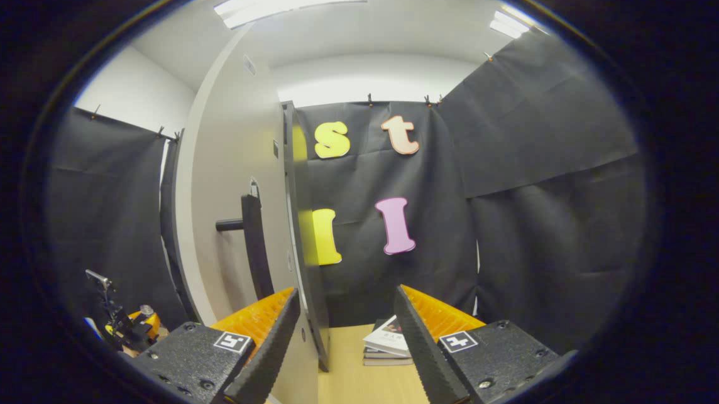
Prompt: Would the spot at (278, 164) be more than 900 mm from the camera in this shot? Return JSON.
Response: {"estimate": false}

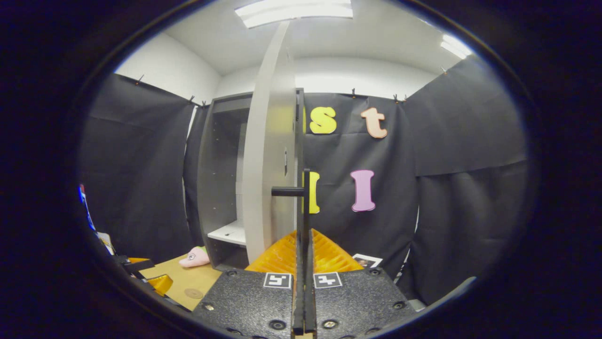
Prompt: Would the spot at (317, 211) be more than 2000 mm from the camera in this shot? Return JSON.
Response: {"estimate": false}

